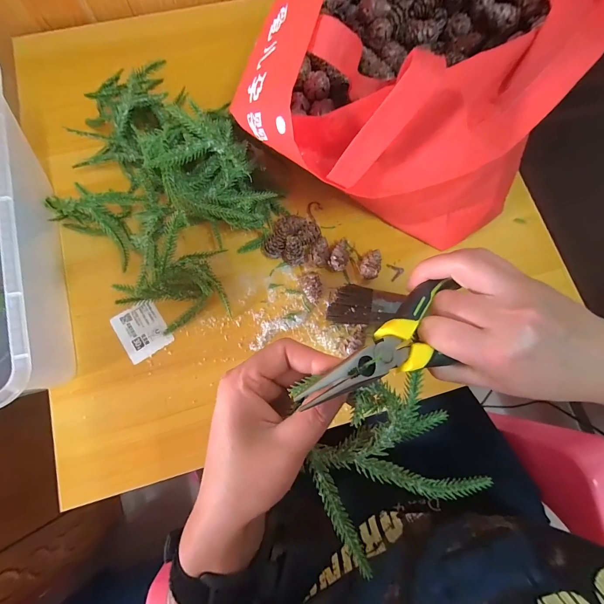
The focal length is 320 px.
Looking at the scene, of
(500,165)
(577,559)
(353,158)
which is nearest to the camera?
(577,559)

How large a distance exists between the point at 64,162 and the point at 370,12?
0.39 meters

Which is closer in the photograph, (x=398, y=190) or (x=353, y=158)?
(x=353, y=158)

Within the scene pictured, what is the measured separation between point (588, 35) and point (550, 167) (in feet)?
1.47

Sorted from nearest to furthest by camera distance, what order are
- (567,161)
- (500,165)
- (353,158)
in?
(353,158)
(500,165)
(567,161)

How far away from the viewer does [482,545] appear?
0.612 ft

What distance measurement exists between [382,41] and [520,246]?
0.926 feet

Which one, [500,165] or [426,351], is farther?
[500,165]

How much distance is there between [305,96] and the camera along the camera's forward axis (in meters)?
0.30

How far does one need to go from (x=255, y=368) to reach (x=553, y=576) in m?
0.18

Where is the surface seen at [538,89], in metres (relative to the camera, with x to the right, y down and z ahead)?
(0.196, -0.176, 0.268)

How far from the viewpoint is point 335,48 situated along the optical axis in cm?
22.2

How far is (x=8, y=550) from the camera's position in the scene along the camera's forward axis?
46.8 centimetres

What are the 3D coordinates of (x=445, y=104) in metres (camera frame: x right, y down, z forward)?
(0.110, -0.151, 0.248)

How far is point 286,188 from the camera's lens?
0.39m

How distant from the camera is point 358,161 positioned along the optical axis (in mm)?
249

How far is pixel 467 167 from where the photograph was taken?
266mm

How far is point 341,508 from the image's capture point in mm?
189

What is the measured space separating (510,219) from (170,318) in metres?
0.42

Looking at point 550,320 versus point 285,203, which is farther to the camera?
point 285,203

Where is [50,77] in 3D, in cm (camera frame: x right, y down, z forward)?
(-32.7, -29.2, 42.3)

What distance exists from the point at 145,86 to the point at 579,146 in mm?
703

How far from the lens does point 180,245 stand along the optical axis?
15.10 inches
